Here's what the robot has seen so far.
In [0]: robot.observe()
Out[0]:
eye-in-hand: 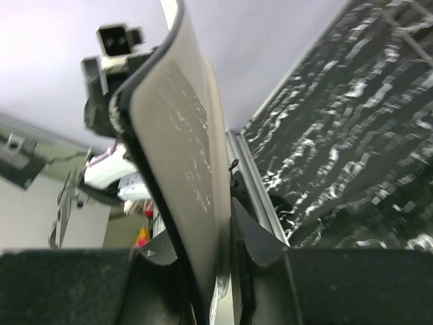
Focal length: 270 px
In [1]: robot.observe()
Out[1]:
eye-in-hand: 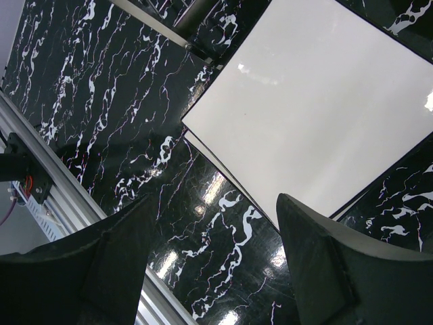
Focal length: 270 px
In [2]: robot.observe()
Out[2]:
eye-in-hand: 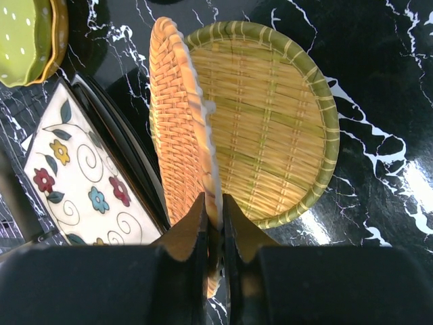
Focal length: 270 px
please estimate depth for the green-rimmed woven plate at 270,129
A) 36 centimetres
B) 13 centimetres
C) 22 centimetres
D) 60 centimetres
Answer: C
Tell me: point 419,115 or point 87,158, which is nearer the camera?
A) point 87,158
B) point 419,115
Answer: B
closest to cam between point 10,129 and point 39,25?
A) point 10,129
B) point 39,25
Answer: B
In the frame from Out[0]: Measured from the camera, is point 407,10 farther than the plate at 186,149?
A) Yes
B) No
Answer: A
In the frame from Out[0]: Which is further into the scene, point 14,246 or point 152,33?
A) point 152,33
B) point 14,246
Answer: B
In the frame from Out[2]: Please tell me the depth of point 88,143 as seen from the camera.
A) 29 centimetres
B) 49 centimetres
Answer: A
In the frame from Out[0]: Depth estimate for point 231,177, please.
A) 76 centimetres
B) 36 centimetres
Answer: A
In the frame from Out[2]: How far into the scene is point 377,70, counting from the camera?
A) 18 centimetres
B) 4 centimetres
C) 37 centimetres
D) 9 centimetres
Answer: A
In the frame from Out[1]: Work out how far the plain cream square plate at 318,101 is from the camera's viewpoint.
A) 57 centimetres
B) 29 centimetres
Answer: B
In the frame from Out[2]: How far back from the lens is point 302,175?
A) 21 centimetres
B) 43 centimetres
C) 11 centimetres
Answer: A
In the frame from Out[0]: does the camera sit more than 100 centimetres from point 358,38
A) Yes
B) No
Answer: B
